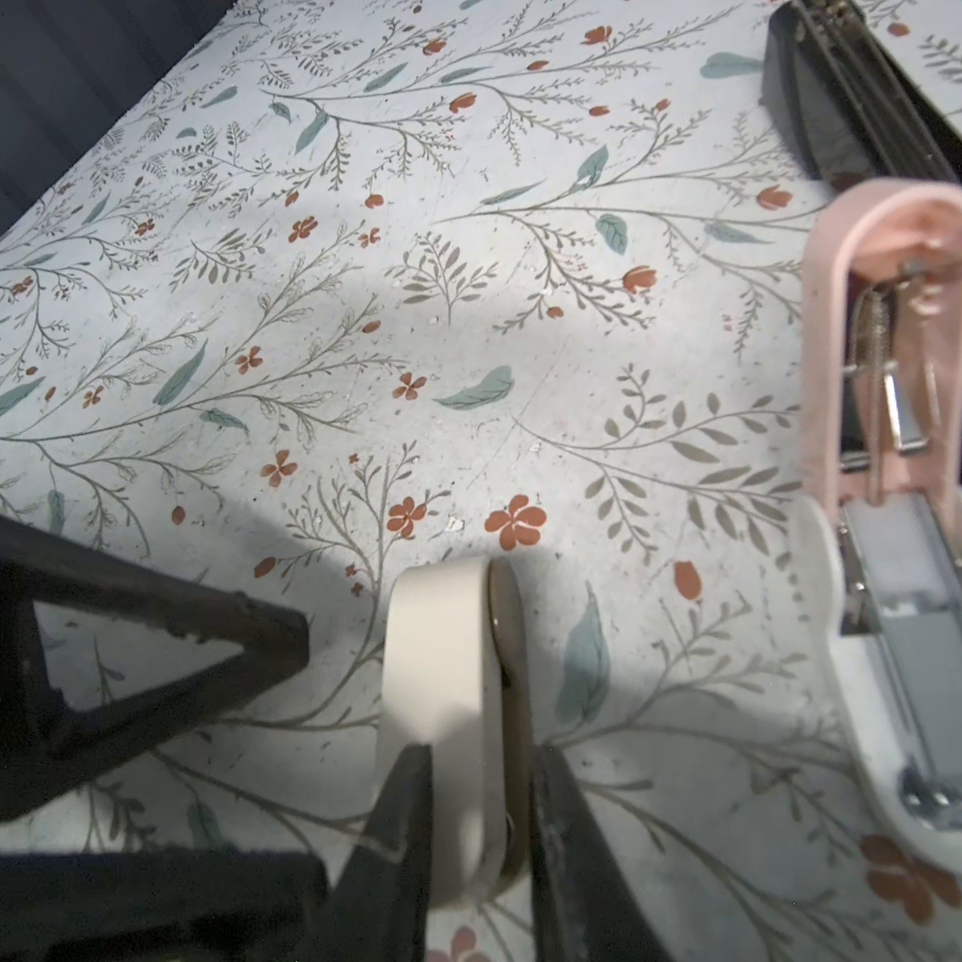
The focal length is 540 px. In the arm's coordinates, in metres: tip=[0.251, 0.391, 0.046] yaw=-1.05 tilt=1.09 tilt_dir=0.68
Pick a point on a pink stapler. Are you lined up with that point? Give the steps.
Pink stapler: at (888, 526)
Going straight down, the gripper lands at: (477, 776)
Error right in the picture ≈ 0.082 m
Error up in the picture ≈ 0.039 m
Picture right, in the arm's axes = (cos(yaw), sin(yaw)) = (cos(-1.05), sin(-1.05)) = (0.498, -0.867)
Picture up, in the arm's axes = (-sin(yaw), cos(yaw)) = (0.867, 0.498)
Move = error right × picture right + error up × picture up = 0.082 × (0.498, -0.867) + 0.039 × (0.867, 0.498) = (0.075, -0.052) m
Target = tip + move = (0.251, 0.391) + (0.075, -0.052) = (0.326, 0.339) m
Distance to move = √(0.075² + (-0.052)²) = 0.091 m
Lined up (within 0.02 m)? 0.091 ≥ 0.02, so no
